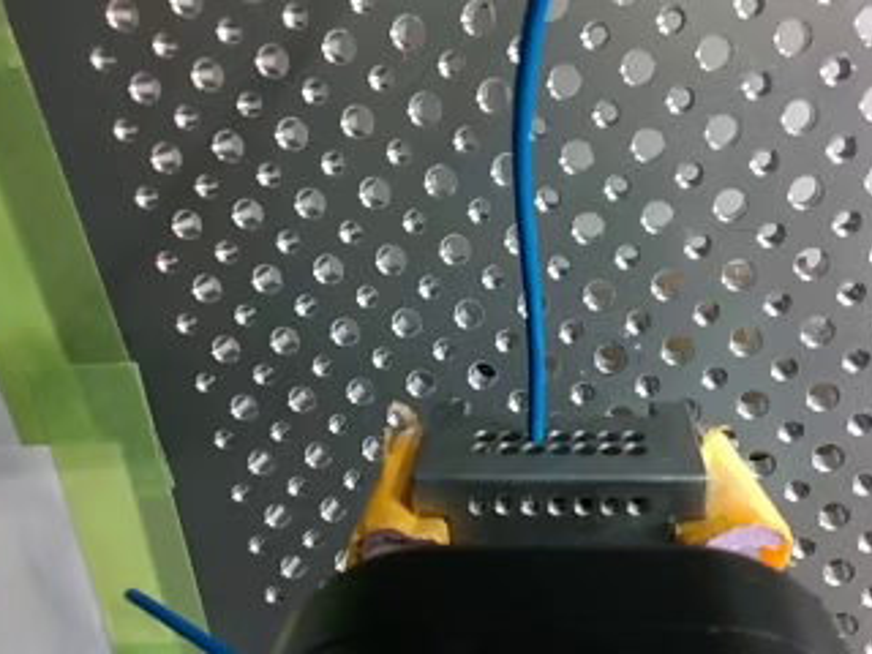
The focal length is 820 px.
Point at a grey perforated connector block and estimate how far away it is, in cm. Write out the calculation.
Location: (600, 486)
Opposite edges: (415, 475), (704, 475)
Size in pixels = 704 − 415 = 289 px
True size ≈ 4.0 cm
Distance from the camera = focal length × true size ÷ size in pixels = 820 × 4.0 ÷ 289 = 11.3 cm
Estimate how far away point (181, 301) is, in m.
0.259
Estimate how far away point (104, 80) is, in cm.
23.9
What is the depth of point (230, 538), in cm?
28.5
